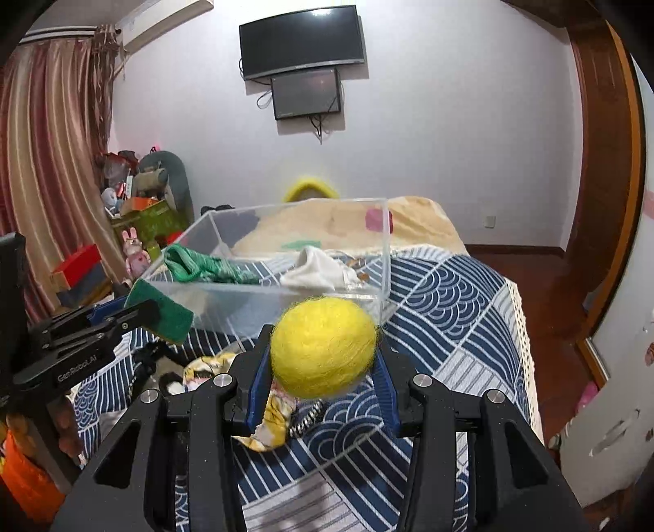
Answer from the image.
Operator: If you measured from the camera, how much farther would the spot at pixel <514, 166> be than the fuzzy yellow ball at pixel <323, 348>?
Robot: Approx. 114.0 cm
Operator: How far is the spot at pixel <514, 166> located from the fuzzy yellow ball at pixel <323, 348>?
Robot: Approx. 189.9 cm
Operator: Pick the nearer of the spot at pixel <158, 156> and the blue patterned bedspread at pixel <442, 303>.
Robot: The blue patterned bedspread at pixel <442, 303>
Operator: Hey, which is nearer the camera, the spot at pixel <469, 273> or the spot at pixel <190, 136>?
Robot: The spot at pixel <469, 273>
Operator: Estimate the camera's range to the spot at pixel <251, 341>.
Robot: Approx. 23.8 cm
